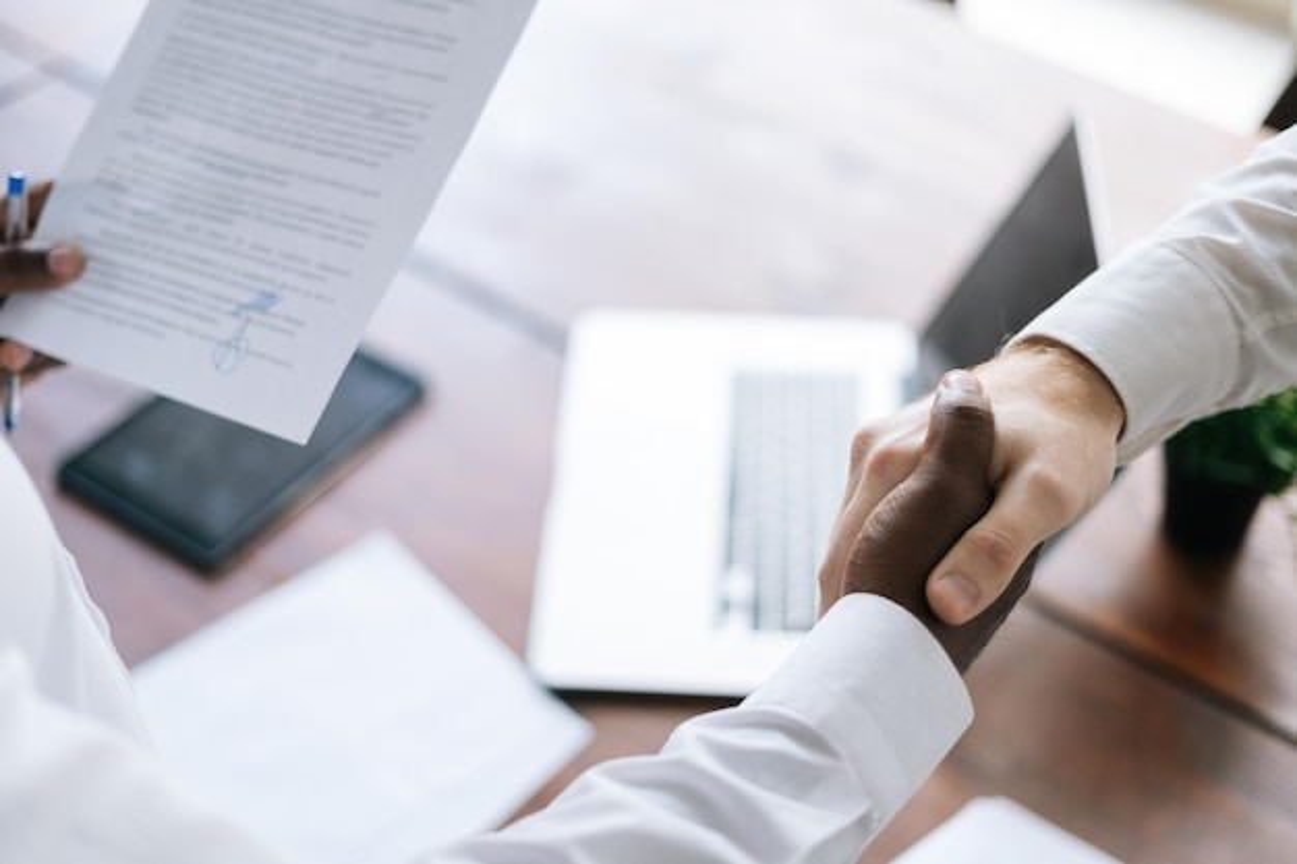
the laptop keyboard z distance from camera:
1320 millimeters.
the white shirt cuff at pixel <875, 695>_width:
89 millimeters.
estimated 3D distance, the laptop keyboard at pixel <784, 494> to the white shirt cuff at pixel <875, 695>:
395 millimeters.
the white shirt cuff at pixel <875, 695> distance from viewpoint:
934 millimeters.
